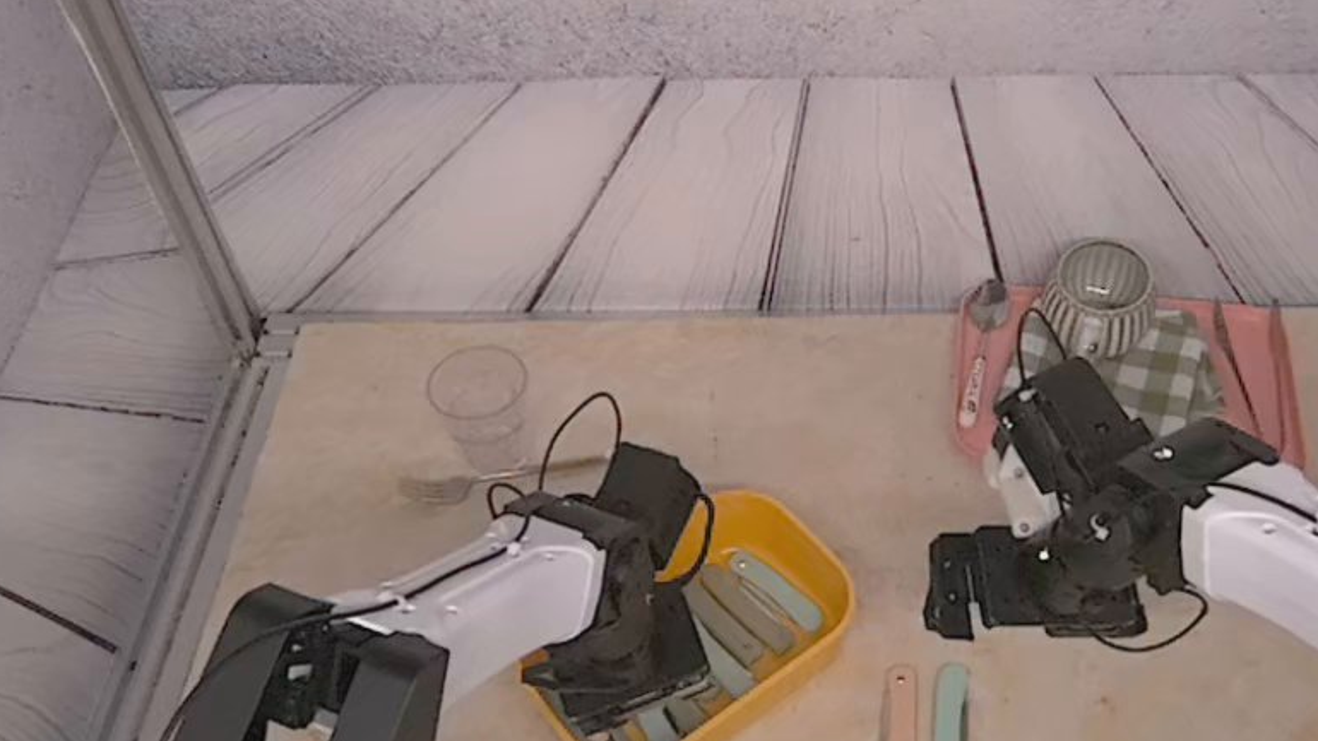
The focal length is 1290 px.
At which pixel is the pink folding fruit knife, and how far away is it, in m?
(897, 740), 0.951 m
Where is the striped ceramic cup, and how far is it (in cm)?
(1099, 293), 122.1 cm
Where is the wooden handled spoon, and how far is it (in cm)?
(451, 490), 110.2 cm
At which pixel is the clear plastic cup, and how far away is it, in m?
(485, 389), 1.125 m
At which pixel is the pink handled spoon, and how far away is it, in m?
(988, 300), 1.231 m
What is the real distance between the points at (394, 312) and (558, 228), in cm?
20.4
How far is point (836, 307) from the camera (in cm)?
127.1
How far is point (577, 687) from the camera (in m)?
0.870
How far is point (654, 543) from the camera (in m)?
0.813
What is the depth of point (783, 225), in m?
1.199
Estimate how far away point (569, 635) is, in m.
0.694
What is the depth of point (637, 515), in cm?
79.6
